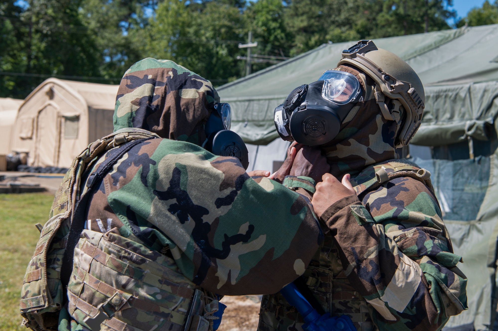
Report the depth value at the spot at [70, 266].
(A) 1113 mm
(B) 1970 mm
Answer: A
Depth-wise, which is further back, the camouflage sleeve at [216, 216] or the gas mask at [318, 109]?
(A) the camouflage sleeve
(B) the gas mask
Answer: B
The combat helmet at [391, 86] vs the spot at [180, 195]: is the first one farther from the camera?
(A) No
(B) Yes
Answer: B
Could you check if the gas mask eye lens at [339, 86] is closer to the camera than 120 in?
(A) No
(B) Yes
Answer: B
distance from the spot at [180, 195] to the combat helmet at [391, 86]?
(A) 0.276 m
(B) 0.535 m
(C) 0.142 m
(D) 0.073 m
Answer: B
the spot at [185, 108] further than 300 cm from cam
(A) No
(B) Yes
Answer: A
